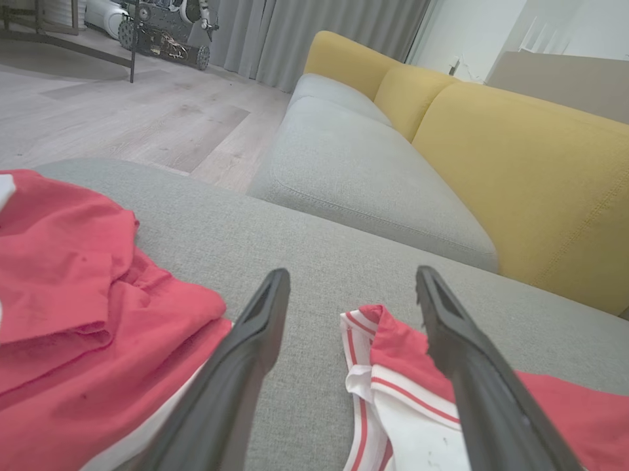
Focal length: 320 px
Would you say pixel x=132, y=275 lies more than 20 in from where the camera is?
no
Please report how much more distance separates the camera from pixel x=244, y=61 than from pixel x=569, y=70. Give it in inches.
~89.5 in
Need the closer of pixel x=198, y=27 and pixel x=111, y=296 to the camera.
pixel x=111, y=296
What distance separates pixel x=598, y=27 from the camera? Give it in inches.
~51.3 in
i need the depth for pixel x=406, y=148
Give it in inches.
~46.0 in
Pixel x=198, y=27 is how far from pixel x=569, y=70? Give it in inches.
~112.3 in
